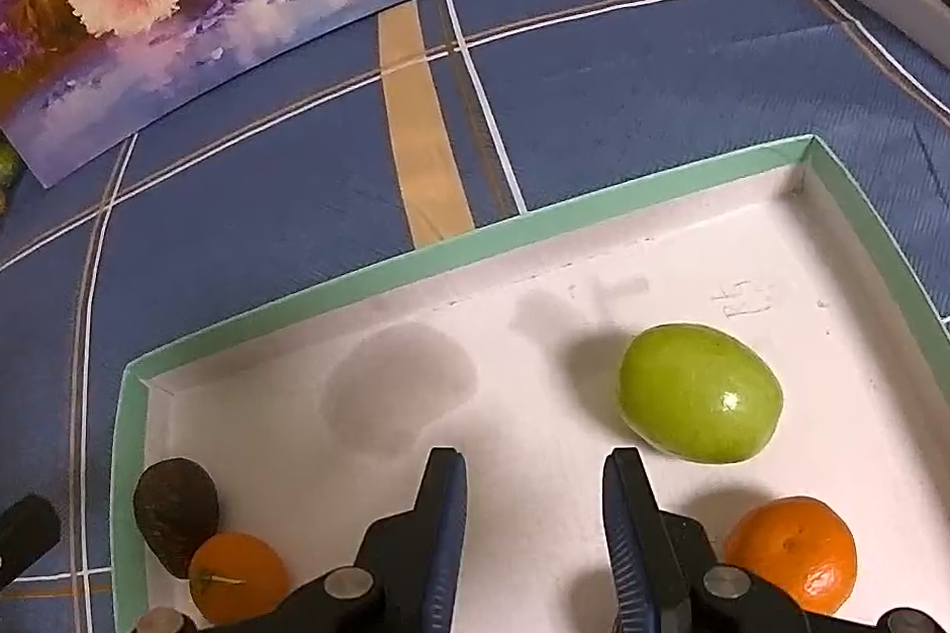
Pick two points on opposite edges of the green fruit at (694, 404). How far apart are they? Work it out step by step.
True size ~ 3.7 cm
Opposite edges: (678, 455), (719, 330)
Size in pixels = sqrt((719 - 678)**2 + (455 - 330)**2) = 132 px
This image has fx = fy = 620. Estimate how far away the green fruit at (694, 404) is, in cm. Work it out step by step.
Depth = focal length * true size / size in pixels = 620 * 3.7 / 132 = 17.4 cm
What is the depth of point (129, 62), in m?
0.32
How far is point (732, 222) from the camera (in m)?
0.23
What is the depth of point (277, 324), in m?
0.22
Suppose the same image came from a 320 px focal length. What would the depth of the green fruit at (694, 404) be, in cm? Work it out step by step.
Depth = focal length * true size / size in pixels = 320 * 3.7 / 132 = 9.0 cm
